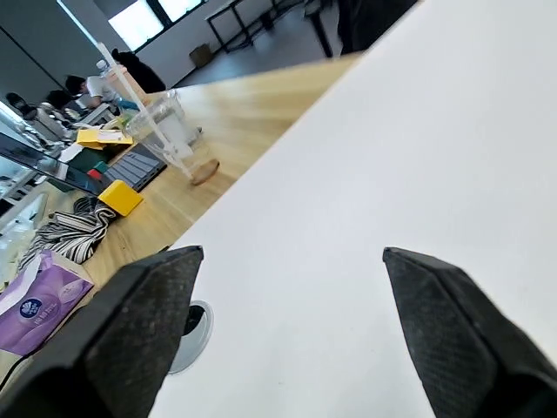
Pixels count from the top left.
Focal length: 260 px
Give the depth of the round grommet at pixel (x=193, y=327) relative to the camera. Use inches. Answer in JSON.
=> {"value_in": 9.1}
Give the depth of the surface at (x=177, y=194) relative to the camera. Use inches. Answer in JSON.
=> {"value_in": 18.4}
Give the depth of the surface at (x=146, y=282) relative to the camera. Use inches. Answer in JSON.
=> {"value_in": 2.6}
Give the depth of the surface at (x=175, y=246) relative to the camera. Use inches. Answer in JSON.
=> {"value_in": 12.9}
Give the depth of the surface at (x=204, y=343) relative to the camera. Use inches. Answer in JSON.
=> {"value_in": 8.5}
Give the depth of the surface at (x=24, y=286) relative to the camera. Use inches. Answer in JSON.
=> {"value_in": 14.5}
